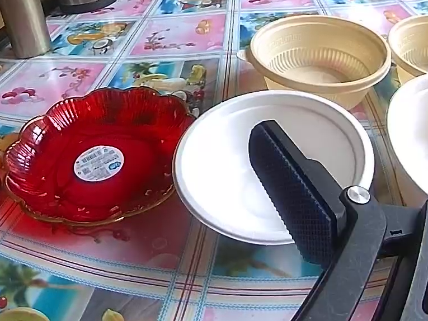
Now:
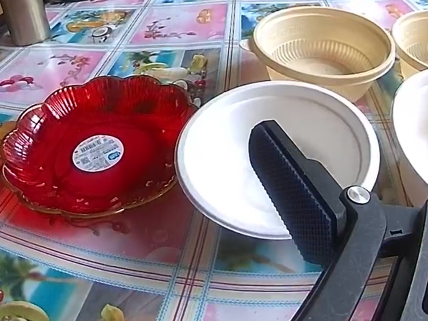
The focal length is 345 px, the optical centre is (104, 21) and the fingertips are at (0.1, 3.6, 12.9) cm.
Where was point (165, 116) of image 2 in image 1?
[164, 126]
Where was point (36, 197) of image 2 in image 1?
[38, 206]
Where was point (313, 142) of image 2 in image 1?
[311, 147]
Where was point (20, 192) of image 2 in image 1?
[23, 202]
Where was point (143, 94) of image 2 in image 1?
[142, 105]
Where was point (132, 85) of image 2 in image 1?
[132, 96]
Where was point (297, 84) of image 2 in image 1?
[294, 93]
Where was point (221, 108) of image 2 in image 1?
[219, 117]
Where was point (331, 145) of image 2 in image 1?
[327, 152]
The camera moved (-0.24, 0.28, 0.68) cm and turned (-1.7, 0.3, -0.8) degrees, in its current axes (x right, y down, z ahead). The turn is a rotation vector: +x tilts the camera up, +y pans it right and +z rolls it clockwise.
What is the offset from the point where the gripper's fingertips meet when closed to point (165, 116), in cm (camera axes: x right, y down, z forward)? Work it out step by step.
Match in image 1: (164, 126)
Lens distortion: small
Corrected for the turn = (164, 126) rotated by (1.7, -0.3, 0.8) degrees = (160, 116)
Parallax in x = 160 - 165 = -5 px, too small to triangulate
Depth: about 29.3 cm
Right of the camera: about 5.4 cm
Down from the camera: about 8.3 cm
From the fingertips = (right, down, depth) - fingertips = (5.4, 8.3, 29.3) - (0.1, 3.6, 12.9) = (5.3, 4.7, 16.4) cm
Between the fingers? no
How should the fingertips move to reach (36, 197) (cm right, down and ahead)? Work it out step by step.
Match in image 1: (38, 206)
Lens distortion: too large to triangulate
Depth: about 21.4 cm
Right of the camera: about -4.7 cm
Down from the camera: about 12.2 cm
From the fingertips = (right, down, depth) - fingertips = (-4.7, 12.2, 21.4) - (0.1, 3.6, 12.9) = (-4.8, 8.6, 8.5) cm
Between the fingers? no
